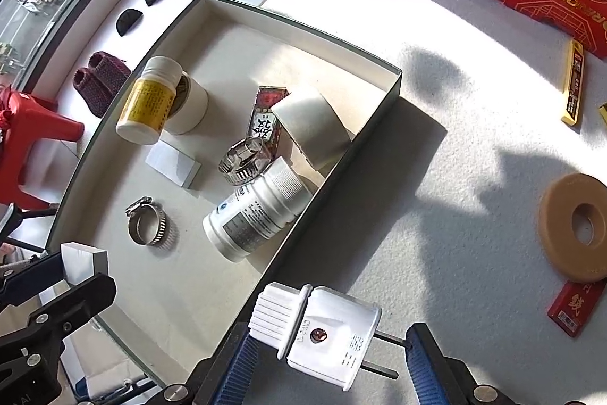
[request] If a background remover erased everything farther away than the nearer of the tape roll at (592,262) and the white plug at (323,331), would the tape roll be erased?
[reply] Yes
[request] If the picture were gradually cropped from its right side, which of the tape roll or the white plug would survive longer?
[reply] The white plug
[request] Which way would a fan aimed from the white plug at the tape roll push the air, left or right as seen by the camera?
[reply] Right
